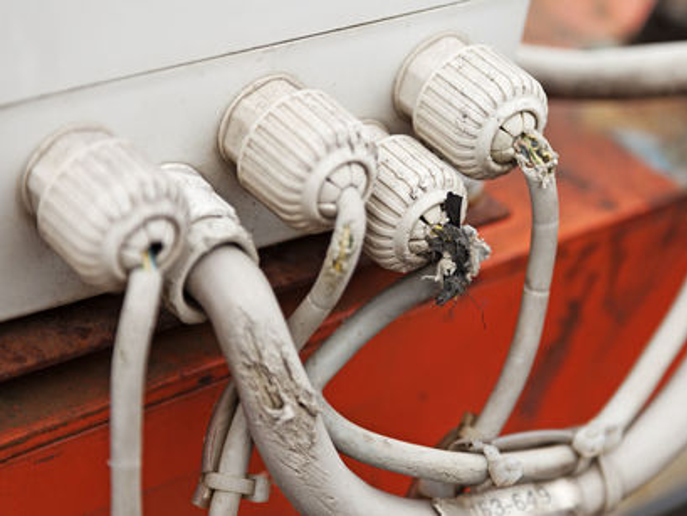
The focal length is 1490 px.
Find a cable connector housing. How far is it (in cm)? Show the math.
Pixel: (296, 150)
Edge pixels: (235, 100), (365, 199)
Span in the image = √((365 - 235)² + (199 - 100)²) = 163 px
Physical span ≈ 4.5 cm
Distance from the camera = focal length · physical span / span in the image = 1490 · 4.5 / 163 = 41.1 cm
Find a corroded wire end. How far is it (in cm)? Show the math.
Pixel: (456, 258)
Edge pixels: (449, 300), (457, 226)
Span in the image = √((457 - 449)² + (300 - 226)²) = 74 px
Physical span ≈ 2.1 cm
Distance from the camera = focal length · physical span / span in the image = 1490 · 2.1 / 74 = 42.3 cm
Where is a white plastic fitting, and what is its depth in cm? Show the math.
Pixel: (103, 205)
Edge pixels: (37, 150), (170, 263)
Span in the image = √((170 - 37)² + (263 - 150)²) = 175 px
Physical span ≈ 4.5 cm
Distance from the camera = focal length · physical span / span in the image = 1490 · 4.5 / 175 = 38.3 cm
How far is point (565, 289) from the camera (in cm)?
56.2
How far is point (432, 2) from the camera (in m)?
0.46
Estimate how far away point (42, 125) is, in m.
0.41
